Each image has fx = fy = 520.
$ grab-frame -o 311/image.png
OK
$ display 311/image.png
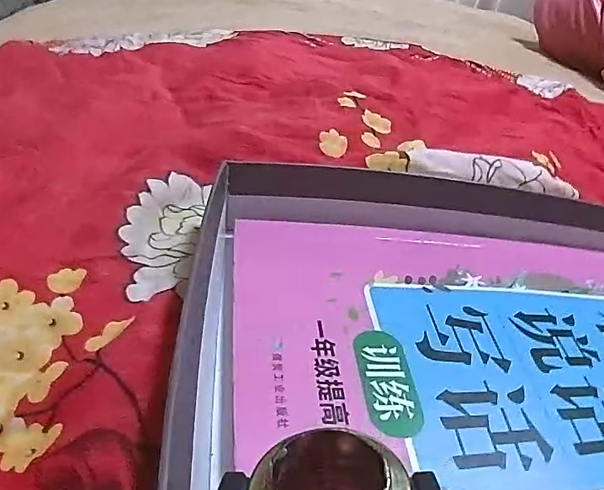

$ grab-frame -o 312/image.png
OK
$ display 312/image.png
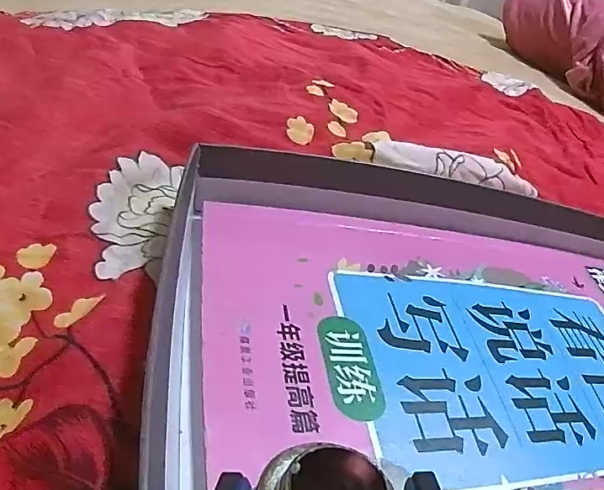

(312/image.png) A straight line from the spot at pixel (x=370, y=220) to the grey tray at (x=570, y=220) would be 137 millimeters long.
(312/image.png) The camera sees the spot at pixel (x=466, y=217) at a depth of 290 millimeters.
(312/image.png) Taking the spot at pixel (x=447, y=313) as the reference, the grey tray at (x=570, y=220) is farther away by 77 millimeters.
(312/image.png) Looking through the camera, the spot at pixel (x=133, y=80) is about 374 millimeters away.
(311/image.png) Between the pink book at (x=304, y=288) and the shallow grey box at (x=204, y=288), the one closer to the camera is the shallow grey box.
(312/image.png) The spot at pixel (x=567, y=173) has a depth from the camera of 457 millimeters.
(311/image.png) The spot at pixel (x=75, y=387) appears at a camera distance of 161 millimeters.
